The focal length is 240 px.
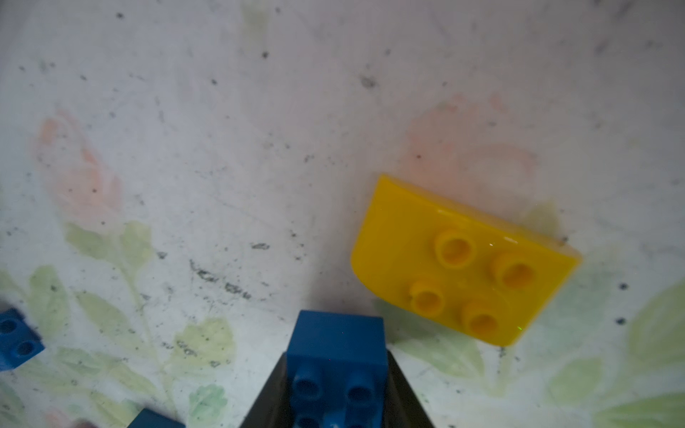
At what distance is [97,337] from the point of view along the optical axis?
0.149 meters

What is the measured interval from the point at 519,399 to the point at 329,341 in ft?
0.315

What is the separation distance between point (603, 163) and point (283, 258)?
112 mm

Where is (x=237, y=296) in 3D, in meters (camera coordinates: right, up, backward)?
(-0.048, -0.034, -0.116)

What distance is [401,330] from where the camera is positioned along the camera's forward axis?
4.19 inches

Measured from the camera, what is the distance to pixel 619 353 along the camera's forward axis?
0.302 ft

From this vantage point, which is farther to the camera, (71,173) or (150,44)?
(71,173)

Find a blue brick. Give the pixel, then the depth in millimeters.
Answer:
[336, 341], 81 millimeters

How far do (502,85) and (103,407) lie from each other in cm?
29.7

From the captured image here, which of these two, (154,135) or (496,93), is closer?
(496,93)

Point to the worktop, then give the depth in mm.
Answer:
(222,148), 93 mm

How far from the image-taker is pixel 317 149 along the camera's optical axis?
0.086 metres

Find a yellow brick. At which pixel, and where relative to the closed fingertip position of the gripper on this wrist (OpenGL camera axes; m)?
[464, 258], offset (0.035, 0.041, 0.029)

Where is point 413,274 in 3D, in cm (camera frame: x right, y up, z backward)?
(2.4, -1.5, -7.4)

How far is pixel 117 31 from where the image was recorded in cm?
8.5

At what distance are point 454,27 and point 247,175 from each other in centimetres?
8.1

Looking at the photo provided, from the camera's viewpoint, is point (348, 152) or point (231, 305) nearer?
point (348, 152)

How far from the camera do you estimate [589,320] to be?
0.294ft

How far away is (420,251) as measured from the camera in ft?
0.236

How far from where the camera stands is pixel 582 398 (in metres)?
0.101
